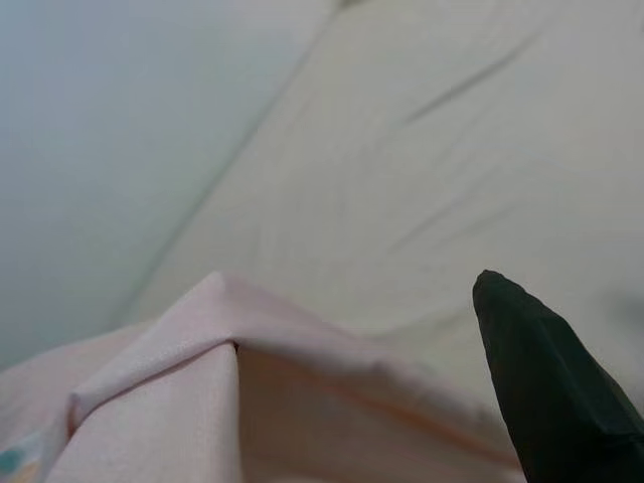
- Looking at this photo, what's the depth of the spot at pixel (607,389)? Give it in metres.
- The spot at pixel (607,389) sits about 0.064 m away.
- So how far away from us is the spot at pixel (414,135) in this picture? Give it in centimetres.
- Estimated at 71.9 cm.
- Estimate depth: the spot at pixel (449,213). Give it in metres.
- Close to 0.560 m.
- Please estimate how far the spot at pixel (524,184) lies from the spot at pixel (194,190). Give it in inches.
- Just about 26.7 in.
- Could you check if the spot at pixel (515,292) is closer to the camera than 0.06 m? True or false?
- false
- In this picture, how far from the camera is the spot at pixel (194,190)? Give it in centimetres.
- It's 91.9 cm away.
